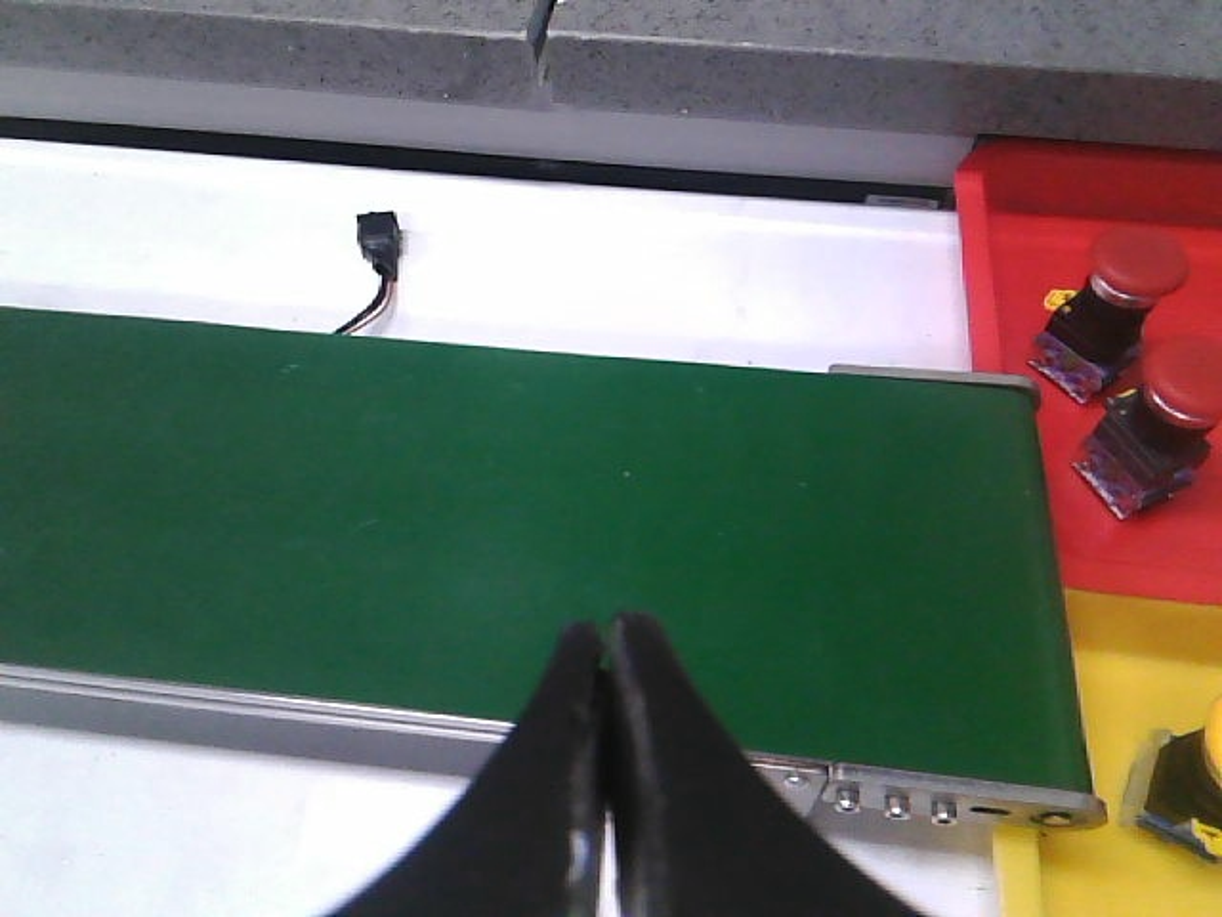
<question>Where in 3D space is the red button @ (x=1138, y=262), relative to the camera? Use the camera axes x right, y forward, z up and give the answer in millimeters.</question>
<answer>(216, 384, 70)</answer>
